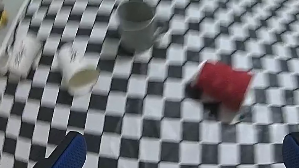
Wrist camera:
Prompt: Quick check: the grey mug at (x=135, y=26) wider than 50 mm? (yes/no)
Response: Yes.

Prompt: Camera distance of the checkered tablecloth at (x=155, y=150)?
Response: 434 mm.

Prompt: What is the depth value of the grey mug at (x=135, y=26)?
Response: 452 mm.

